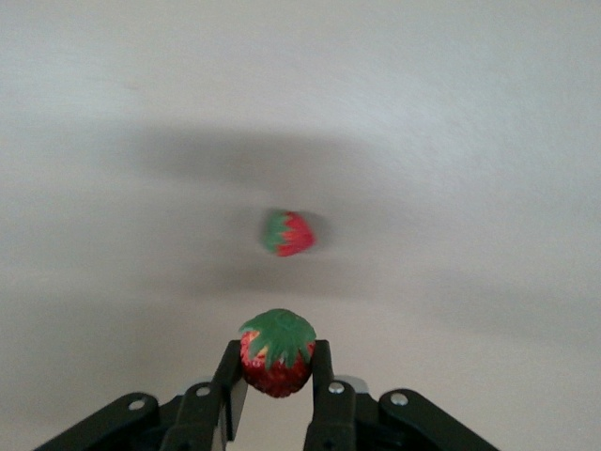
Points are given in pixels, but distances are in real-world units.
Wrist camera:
The straight-line distance between pixel (482, 225) and pixel (222, 204) is 18.3 cm.
The distance from pixel (331, 79) to the strawberry at (278, 355) is 17.8 cm.
The distance from the camera to the strawberry at (278, 355) is 13.2 cm.
In this image, the depth of pixel (340, 124) is roughly 24.1 cm.
From the viewpoint of this photo, pixel (222, 204) is 26.2 cm away.
Between pixel (47, 217) and pixel (331, 79), the greater distance from the camera belongs to pixel (47, 217).
